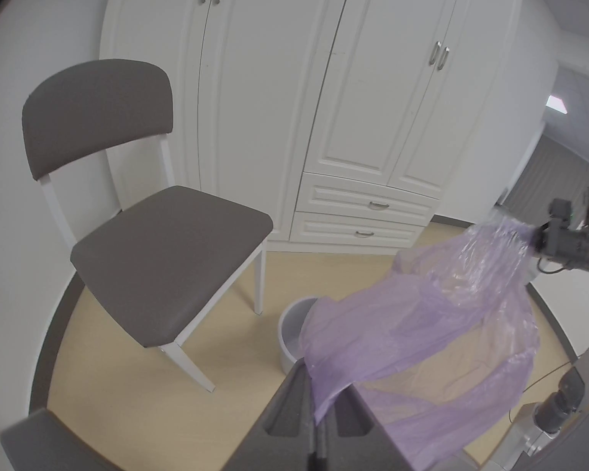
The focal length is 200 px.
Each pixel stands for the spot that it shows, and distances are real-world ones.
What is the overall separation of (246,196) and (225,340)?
1.862ft

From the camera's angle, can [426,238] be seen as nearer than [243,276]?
No

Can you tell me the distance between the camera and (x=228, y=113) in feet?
2.015

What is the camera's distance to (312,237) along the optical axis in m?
1.010

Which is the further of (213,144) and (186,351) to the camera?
(213,144)

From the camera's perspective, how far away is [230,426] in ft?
1.354

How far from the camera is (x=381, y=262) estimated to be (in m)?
1.113

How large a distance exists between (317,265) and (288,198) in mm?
385

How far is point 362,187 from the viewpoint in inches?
33.54

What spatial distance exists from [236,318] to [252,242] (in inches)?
17.29

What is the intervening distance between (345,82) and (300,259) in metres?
0.807

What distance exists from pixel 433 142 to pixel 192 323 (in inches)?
42.10

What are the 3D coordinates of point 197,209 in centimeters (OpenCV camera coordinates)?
(-24.5, -6.8, 47.9)

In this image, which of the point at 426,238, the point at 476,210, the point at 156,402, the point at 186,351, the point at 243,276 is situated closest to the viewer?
the point at 156,402

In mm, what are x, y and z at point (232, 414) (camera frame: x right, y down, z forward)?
(-202, 526, 442)

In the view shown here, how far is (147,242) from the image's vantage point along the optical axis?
36.1 centimetres

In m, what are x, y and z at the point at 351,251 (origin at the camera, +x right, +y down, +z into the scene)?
(0.328, 0.091, 1.114)

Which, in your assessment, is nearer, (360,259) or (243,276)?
(243,276)

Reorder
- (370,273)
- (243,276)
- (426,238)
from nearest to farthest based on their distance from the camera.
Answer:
(243,276) → (370,273) → (426,238)

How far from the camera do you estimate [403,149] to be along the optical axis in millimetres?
751

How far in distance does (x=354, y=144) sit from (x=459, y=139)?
551mm

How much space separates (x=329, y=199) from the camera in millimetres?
875

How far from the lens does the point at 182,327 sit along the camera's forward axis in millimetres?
259
